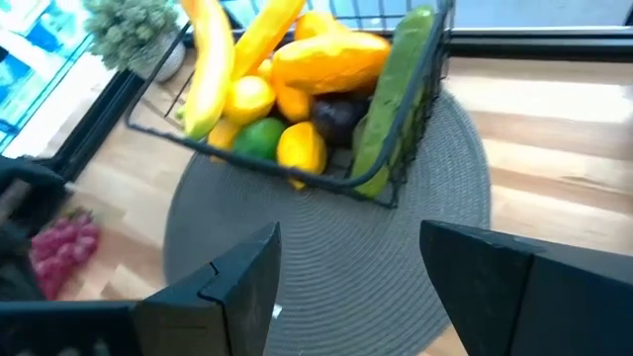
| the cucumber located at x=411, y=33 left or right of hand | Right. |
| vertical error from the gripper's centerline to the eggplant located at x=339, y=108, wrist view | 11 mm up. |
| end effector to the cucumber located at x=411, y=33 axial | 185 mm. |
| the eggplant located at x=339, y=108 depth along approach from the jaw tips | 218 mm. |
